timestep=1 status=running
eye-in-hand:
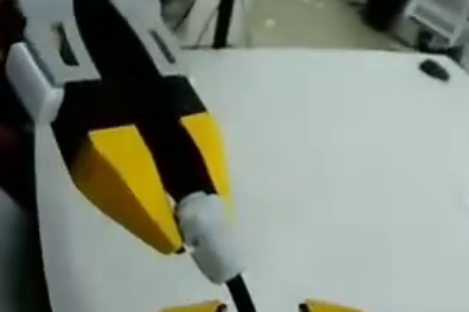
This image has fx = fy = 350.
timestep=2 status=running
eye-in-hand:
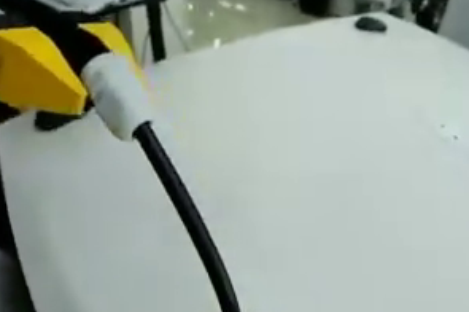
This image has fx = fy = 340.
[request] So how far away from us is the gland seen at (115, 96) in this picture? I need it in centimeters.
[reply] ~10.7 cm
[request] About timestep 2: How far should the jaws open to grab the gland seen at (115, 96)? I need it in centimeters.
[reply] ~1.9 cm
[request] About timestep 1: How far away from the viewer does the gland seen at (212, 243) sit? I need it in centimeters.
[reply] ~11.9 cm
